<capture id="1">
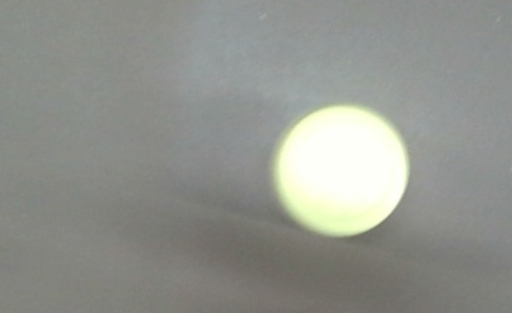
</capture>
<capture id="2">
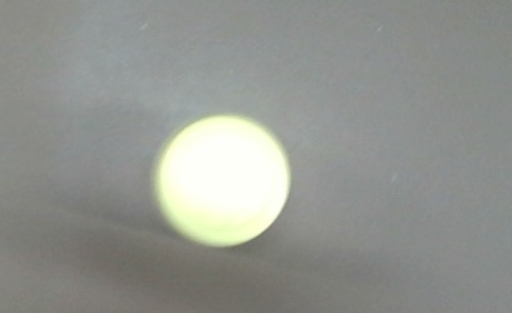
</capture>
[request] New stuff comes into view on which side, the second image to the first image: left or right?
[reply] Left
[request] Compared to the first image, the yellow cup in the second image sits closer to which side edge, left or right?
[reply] Left
